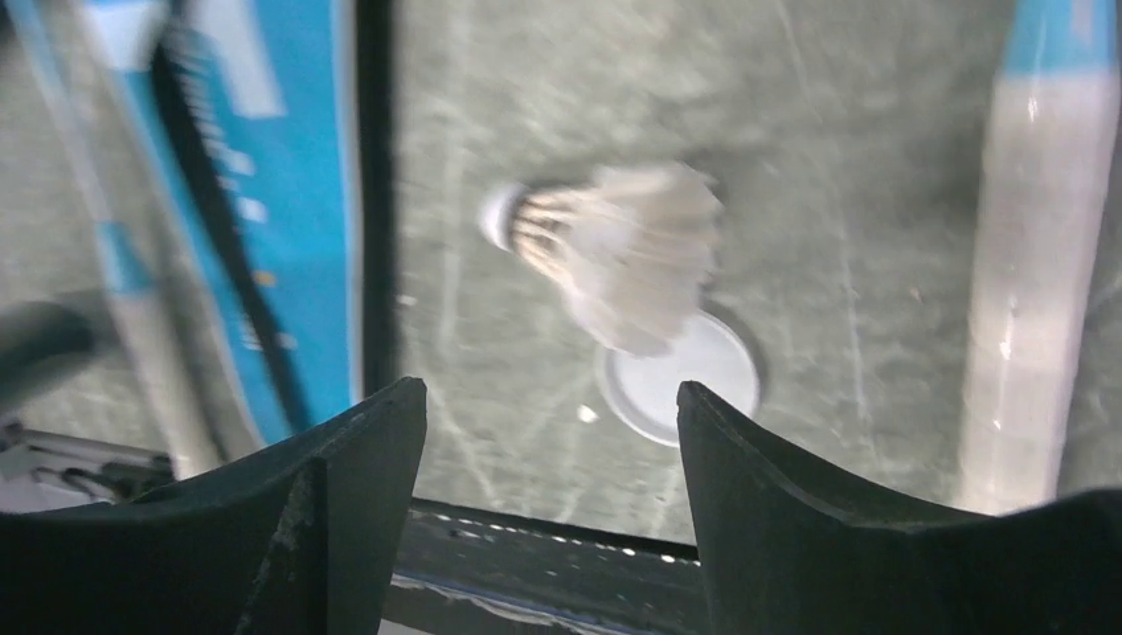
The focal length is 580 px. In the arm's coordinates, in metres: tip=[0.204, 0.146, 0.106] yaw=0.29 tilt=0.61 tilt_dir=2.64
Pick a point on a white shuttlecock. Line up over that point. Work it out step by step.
White shuttlecock: pixel (617, 237)
Where the gripper would land: (641, 291)
Gap right in the picture ≈ -0.010 m
Gap up in the picture ≈ 0.019 m
Picture right, in the arm's axes = (cos(yaw), sin(yaw)) = (cos(0.29), sin(0.29)) = (0.958, 0.286)
Picture up, in the arm's axes = (-sin(yaw), cos(yaw)) = (-0.286, 0.958)
Move = gap right × picture right + gap up × picture up = -0.010 × (0.958, 0.286) + 0.019 × (-0.286, 0.958) = (-0.015, 0.015) m
New position = tip + move = (0.204, 0.146) + (-0.015, 0.015) = (0.189, 0.161) m
Length of the move = √((-0.015)² + 0.015²) = 0.021 m
Lined up to begin with (within 0.02 m)? 0.021 ≥ 0.02, so no
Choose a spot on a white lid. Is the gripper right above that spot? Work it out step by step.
White lid: pixel (707, 357)
Where the gripper would land: (641, 291)
Gap right in the picture ≈ 0.021 m
Gap up in the picture ≈ -0.035 m
Picture right, in the arm's axes = (cos(yaw), sin(yaw)) = (cos(0.29), sin(0.29)) = (0.958, 0.286)
Picture up, in the arm's axes = (-sin(yaw), cos(yaw)) = (-0.286, 0.958)
Move = gap right × picture right + gap up × picture up = 0.021 × (0.958, 0.286) + (-0.035) × (-0.286, 0.958) = (0.030, -0.028) m
New position = tip + move = (0.204, 0.146) + (0.030, -0.028) = (0.234, 0.118) m
Length of the move = √(0.030² + (-0.028)²) = 0.041 m
Lined up (within 0.02 m)? 0.041 ≥ 0.02, so no
